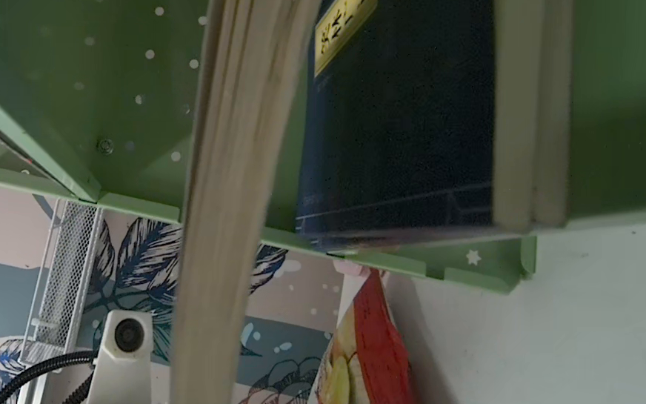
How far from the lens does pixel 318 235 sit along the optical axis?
26.5cm

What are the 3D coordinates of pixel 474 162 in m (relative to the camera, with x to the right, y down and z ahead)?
(0.035, -0.010, 0.138)

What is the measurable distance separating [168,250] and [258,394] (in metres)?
0.22

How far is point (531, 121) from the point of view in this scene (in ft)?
0.44

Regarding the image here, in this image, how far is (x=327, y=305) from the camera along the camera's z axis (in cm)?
72.8

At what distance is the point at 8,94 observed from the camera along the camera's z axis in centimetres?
11.2

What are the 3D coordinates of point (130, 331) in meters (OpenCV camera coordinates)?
(-0.141, 0.089, 0.352)

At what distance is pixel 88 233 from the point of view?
603mm

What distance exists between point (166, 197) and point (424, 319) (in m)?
0.26

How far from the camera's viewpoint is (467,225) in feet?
0.46

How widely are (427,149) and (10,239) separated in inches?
25.38

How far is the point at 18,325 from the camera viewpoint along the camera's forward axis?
2.018ft

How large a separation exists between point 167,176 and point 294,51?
0.24 metres

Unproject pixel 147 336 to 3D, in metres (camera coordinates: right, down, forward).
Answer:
(-0.129, 0.092, 0.357)

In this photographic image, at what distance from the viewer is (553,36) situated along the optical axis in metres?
0.14

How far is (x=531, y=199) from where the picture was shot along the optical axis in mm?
132

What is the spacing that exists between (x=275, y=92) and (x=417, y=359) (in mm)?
410

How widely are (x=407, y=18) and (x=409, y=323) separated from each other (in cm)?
34.1
